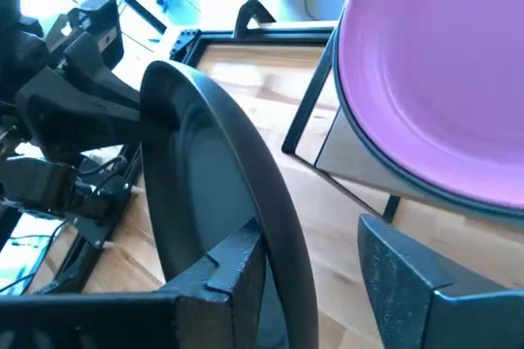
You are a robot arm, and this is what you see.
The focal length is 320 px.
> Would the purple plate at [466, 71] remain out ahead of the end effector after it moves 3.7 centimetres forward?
Yes
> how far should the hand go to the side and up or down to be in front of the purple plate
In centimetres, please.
8.1 centimetres to the right; 4.9 centimetres up
